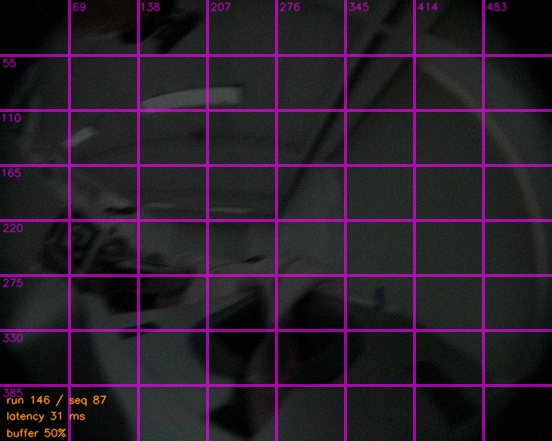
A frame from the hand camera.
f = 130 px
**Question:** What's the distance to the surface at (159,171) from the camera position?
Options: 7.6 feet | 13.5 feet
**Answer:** 7.6 feet

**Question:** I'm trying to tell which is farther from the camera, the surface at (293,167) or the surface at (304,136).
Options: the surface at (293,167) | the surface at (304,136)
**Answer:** the surface at (293,167)

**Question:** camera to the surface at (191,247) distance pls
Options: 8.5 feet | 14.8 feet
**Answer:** 14.8 feet

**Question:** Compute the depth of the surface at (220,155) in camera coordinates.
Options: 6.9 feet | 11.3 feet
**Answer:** 6.9 feet

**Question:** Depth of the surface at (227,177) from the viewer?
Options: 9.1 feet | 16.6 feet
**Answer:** 9.1 feet

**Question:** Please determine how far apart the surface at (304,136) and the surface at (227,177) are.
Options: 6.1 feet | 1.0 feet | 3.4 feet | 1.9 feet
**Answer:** 6.1 feet

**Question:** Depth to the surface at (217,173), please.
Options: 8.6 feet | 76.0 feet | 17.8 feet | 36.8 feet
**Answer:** 8.6 feet

